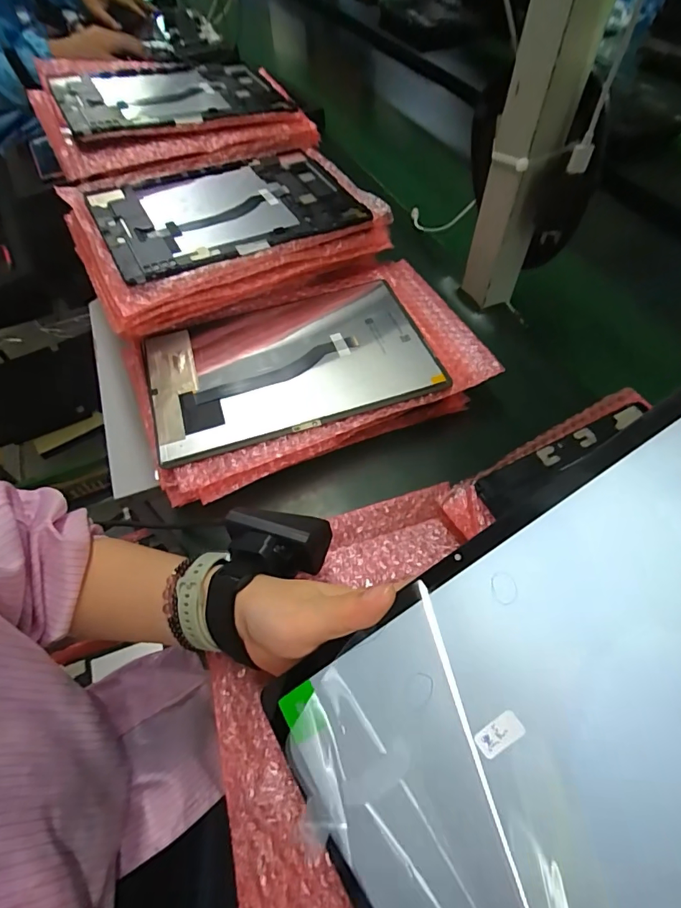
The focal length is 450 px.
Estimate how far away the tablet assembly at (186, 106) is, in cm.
53.8
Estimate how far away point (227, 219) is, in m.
0.463
